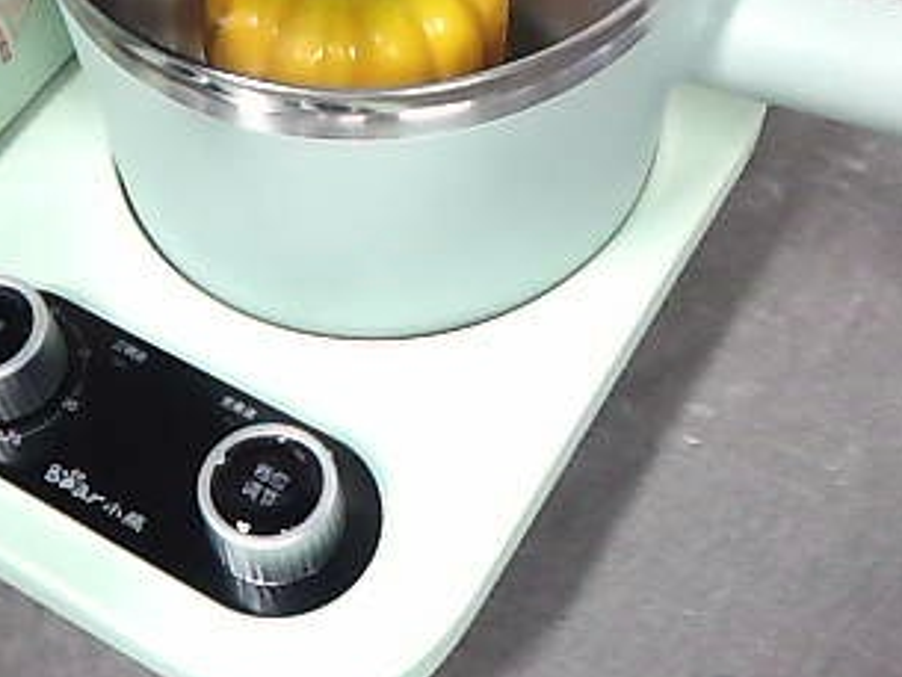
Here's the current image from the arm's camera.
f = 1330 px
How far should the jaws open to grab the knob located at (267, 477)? 1.3 in.
